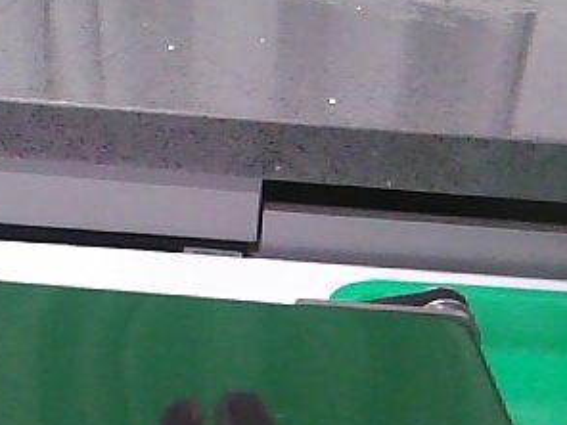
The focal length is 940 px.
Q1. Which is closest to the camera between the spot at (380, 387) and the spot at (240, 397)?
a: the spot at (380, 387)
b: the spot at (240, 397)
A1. b

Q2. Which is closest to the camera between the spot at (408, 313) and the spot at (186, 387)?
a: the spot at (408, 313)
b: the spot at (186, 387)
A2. b

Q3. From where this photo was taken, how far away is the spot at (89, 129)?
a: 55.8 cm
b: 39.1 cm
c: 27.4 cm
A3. a

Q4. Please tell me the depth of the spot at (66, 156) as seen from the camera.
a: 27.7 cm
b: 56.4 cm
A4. b

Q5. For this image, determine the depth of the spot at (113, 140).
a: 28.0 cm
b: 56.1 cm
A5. b

